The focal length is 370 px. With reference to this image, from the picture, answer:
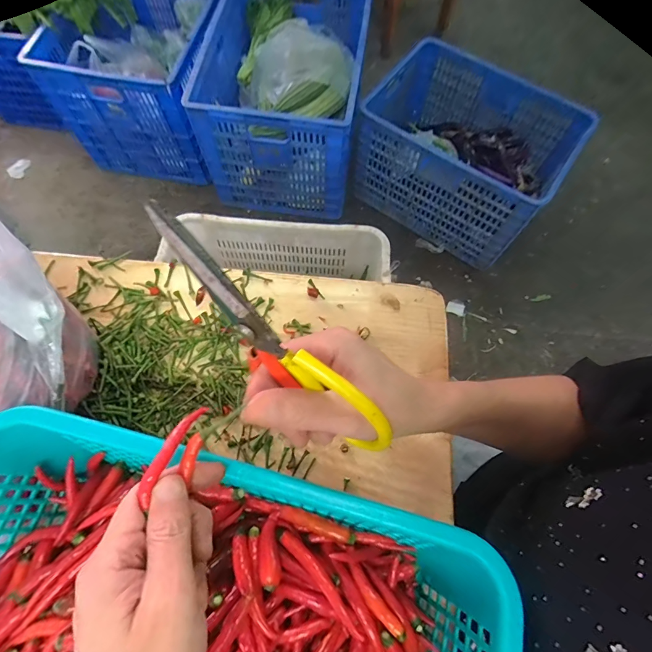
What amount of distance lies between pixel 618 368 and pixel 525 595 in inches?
8.14

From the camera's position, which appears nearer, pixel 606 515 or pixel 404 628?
pixel 606 515

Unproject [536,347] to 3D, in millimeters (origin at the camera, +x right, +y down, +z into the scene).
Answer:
(674, 68, 1194)

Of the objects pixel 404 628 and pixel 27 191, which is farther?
pixel 27 191

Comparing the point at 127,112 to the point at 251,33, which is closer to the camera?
the point at 127,112

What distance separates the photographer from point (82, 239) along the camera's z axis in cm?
134.0

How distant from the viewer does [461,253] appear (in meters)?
1.32

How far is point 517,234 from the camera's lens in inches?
44.26

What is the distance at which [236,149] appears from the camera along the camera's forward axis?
3.775ft

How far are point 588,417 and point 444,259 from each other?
3.406 ft

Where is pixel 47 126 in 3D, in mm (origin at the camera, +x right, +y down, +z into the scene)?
(-1159, -832, 1558)

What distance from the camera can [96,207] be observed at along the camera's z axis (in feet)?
4.49

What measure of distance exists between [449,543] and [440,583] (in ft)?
0.27

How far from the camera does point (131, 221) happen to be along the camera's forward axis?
1363 millimetres

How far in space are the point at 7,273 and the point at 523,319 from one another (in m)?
1.33

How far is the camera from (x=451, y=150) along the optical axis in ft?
4.35

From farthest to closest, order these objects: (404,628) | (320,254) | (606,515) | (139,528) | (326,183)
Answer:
(326,183) > (320,254) > (404,628) > (606,515) > (139,528)

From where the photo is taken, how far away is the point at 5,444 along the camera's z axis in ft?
0.89

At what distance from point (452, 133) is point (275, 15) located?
770 mm

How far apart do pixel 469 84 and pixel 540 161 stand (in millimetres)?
366

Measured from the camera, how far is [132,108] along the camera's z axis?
118.0 centimetres

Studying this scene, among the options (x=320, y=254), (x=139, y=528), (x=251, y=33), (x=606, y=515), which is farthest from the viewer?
(x=251, y=33)

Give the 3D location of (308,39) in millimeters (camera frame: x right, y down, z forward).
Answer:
(-58, -939, 1226)
